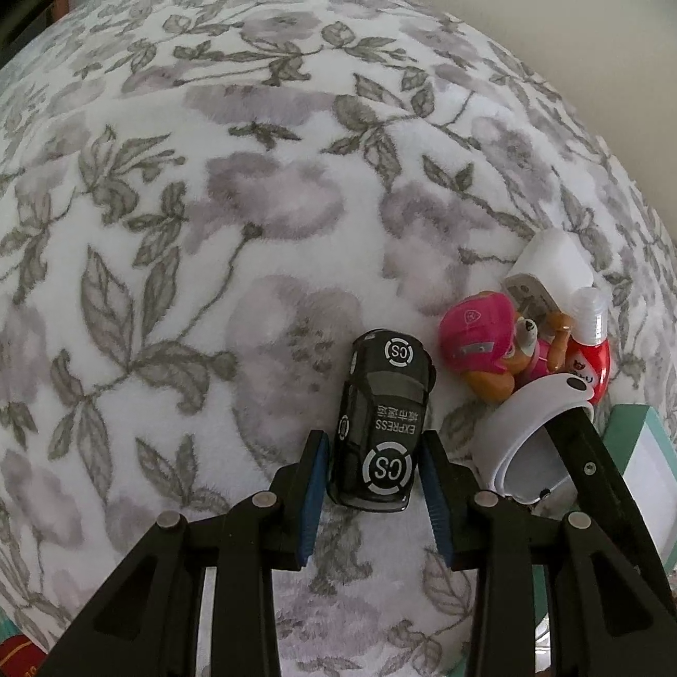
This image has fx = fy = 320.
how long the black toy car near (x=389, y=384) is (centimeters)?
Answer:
Probably 6.8 cm.
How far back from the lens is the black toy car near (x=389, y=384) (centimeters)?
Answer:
Roughly 11.4 cm from the viewpoint.
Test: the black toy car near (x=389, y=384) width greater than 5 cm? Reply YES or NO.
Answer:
NO
